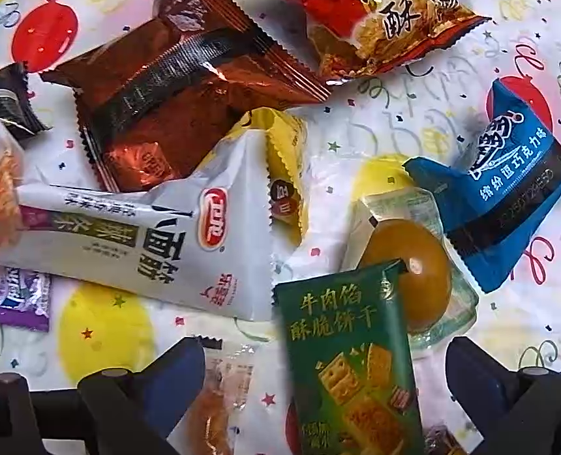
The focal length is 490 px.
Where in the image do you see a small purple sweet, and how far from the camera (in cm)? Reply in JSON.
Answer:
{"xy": [18, 293], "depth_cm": 17.8}

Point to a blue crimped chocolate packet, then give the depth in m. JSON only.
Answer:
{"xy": [504, 180], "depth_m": 0.185}

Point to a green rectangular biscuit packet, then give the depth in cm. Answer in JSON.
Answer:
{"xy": [350, 381], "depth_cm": 16.3}

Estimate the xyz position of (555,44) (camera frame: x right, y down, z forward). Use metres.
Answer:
(0.174, -0.119, 0.263)

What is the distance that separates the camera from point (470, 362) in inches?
4.71

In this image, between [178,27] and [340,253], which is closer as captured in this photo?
[178,27]

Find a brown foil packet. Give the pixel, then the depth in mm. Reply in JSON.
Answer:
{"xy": [181, 81], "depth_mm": 176}

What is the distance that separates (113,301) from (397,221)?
0.12 metres

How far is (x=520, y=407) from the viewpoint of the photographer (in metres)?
0.08

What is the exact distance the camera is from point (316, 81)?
0.20m

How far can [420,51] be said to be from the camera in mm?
215

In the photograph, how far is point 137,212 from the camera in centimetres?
14.5

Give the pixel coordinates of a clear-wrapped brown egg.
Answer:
(413, 266)

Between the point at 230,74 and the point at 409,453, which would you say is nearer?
the point at 409,453

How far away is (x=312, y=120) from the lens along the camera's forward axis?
0.23m

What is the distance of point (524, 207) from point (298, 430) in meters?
0.13

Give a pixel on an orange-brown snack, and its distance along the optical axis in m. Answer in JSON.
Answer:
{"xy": [214, 416], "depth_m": 0.168}

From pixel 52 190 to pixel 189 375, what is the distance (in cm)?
6.9

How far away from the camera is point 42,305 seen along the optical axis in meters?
0.18

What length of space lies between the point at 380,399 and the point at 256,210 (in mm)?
79

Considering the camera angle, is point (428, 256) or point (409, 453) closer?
point (409, 453)

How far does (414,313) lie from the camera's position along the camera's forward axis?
0.585 ft

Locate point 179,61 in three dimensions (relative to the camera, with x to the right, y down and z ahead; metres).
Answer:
(-0.038, -0.062, 0.173)
